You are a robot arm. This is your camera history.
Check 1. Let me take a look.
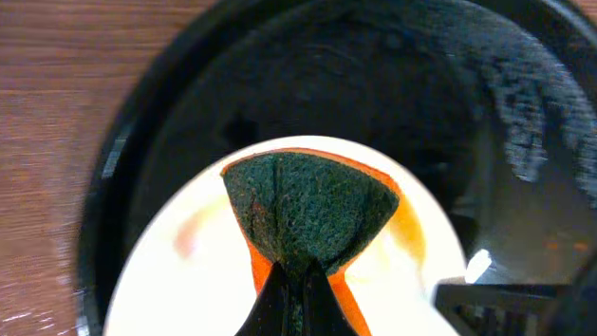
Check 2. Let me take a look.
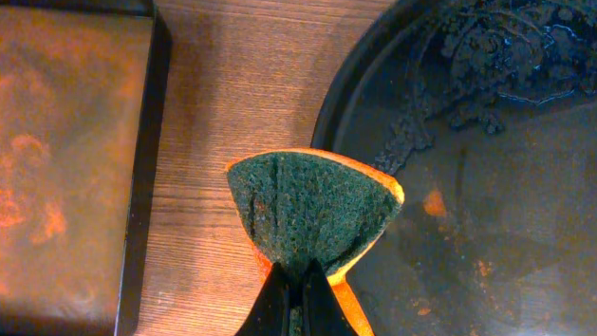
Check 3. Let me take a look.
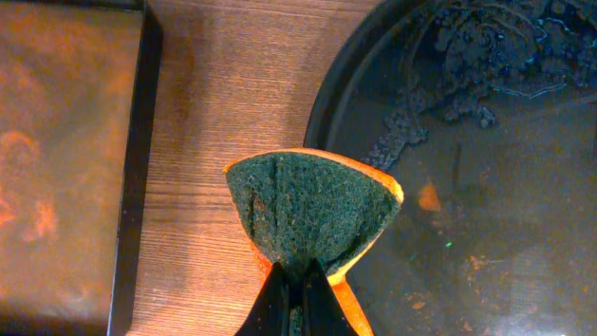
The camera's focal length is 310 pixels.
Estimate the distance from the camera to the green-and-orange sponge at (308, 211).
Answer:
Depth: 9.1 centimeters.
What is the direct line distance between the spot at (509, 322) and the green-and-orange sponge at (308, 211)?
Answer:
Approximately 22.7 centimeters.
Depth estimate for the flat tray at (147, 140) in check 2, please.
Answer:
Estimated at 21.9 centimeters.
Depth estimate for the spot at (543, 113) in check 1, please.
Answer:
Somewhere near 20.4 centimeters.
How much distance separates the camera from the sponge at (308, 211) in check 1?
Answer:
The camera is 9.3 centimeters from the sponge at (308, 211) in check 1.
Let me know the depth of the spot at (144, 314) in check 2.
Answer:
The depth is 23.6 centimeters.
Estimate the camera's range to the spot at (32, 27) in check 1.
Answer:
About 15.9 centimeters from the camera.
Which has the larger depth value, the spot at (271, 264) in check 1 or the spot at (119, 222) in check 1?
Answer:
That's the spot at (119, 222) in check 1.
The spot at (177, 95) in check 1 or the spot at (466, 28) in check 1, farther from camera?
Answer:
The spot at (466, 28) in check 1 is farther.
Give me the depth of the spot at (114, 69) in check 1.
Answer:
Estimated at 16.7 centimeters.
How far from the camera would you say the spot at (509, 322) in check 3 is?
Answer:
The camera is 22.5 centimeters from the spot at (509, 322) in check 3.
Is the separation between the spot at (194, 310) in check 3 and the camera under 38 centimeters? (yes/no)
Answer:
Yes
